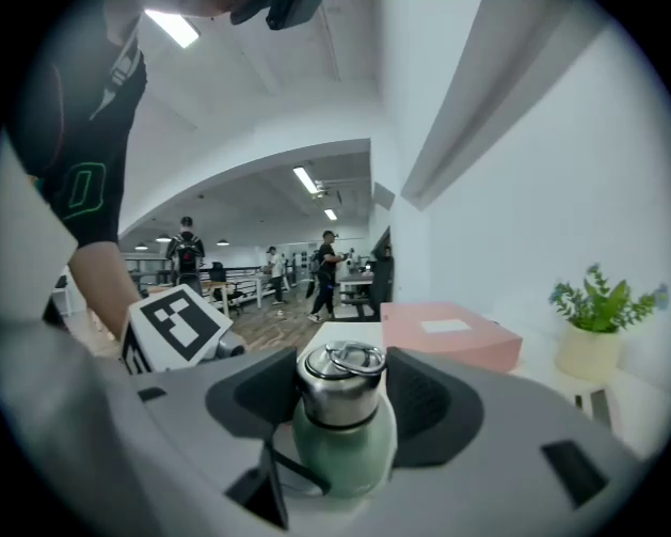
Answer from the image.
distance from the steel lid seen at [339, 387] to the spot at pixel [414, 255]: 120 centimetres
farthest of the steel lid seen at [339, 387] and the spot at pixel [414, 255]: the spot at pixel [414, 255]
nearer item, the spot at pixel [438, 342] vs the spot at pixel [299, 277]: the spot at pixel [438, 342]
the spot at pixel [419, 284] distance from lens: 110 centimetres
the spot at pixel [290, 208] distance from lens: 474 centimetres
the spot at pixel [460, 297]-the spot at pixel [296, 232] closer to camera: the spot at pixel [460, 297]
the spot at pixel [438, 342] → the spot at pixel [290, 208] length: 517 centimetres
